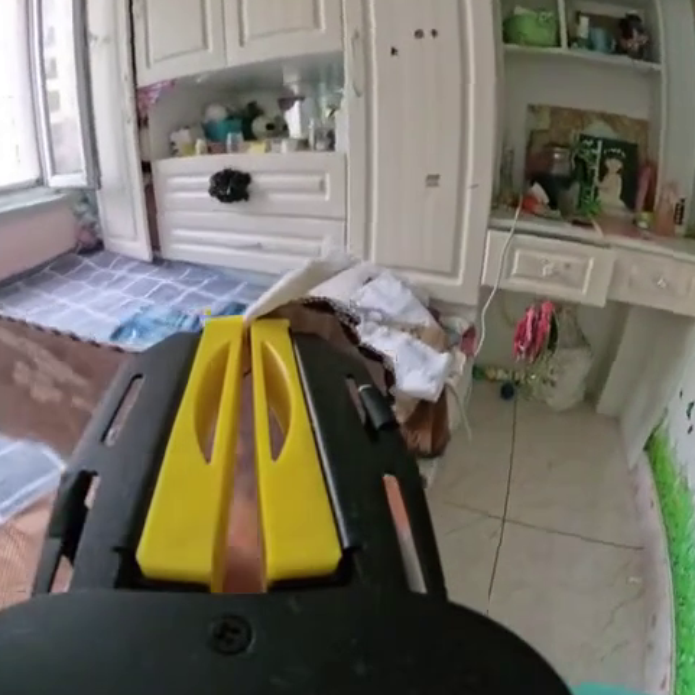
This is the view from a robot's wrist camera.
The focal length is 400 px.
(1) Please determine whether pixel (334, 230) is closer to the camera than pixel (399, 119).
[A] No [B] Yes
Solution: A
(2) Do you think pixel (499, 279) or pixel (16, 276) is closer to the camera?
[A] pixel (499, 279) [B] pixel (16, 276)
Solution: A
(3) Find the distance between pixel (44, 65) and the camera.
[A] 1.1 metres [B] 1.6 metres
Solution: B
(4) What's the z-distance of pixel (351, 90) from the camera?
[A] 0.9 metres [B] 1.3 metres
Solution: B
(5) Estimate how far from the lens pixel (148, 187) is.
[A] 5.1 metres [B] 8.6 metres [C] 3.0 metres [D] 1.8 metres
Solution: D
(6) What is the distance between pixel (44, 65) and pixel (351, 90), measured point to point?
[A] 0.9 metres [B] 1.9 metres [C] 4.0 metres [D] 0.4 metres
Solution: B
